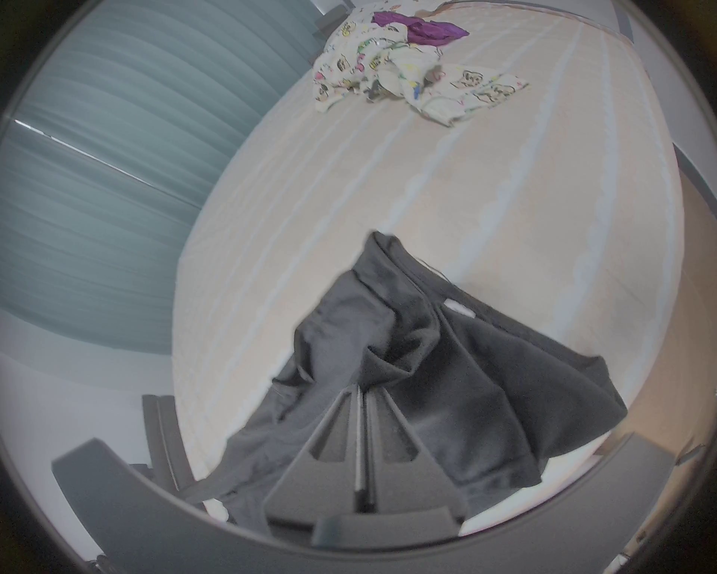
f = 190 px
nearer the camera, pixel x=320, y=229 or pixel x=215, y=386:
Pixel x=320, y=229
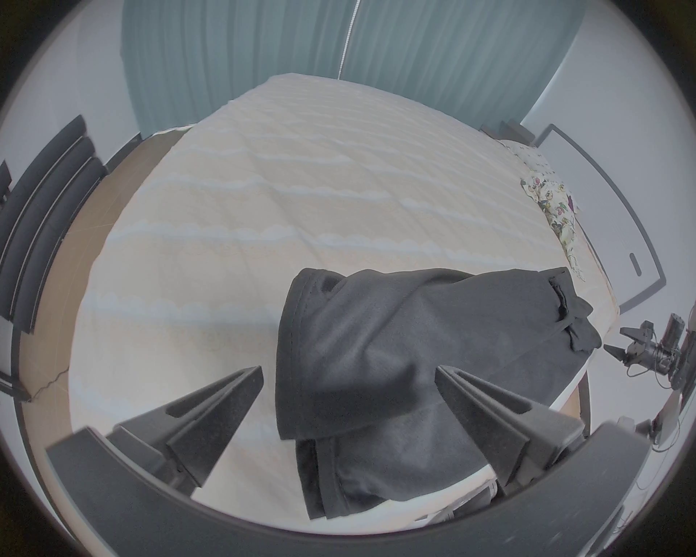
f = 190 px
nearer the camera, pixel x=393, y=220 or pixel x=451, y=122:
Pixel x=393, y=220
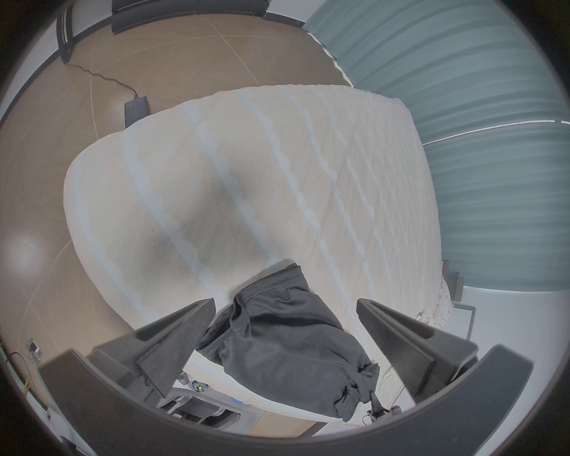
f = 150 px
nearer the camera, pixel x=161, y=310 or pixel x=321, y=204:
Pixel x=161, y=310
